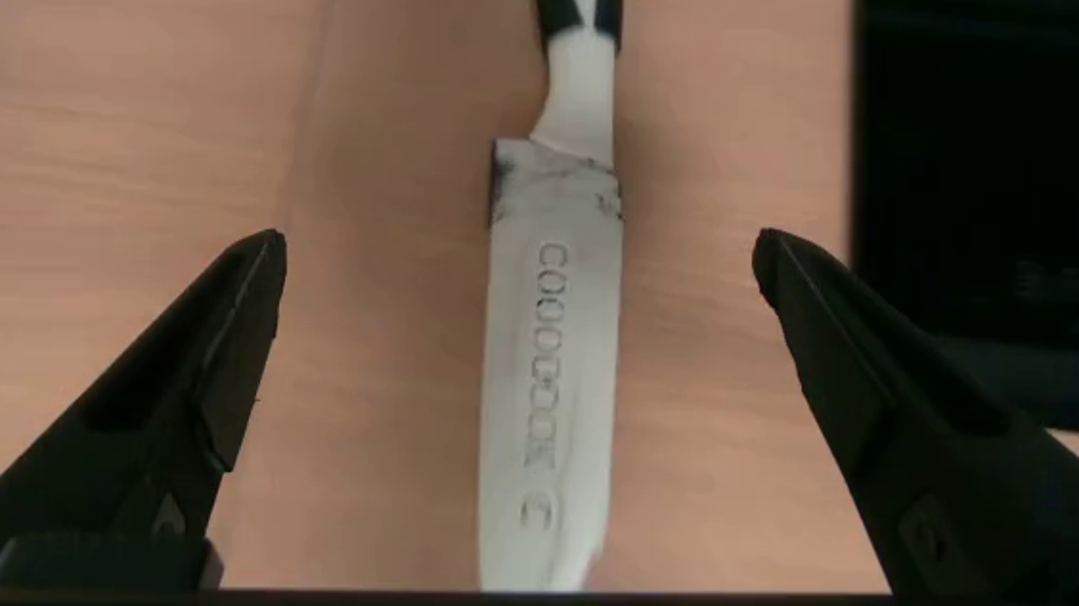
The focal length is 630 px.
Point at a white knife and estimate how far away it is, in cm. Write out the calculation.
Position in the image: (559, 230)
Edge pixels: (491, 251), (621, 257)
Apparent size = √((621 − 491)² + (257 − 251)²) = 130 px
Actual size ≈ 3.7 cm
Distance = focal length × actual size / apparent size = 630 × 3.7 / 130 = 17.9 cm
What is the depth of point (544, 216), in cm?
18.2
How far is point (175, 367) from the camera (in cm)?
8.8
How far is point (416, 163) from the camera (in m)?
0.206
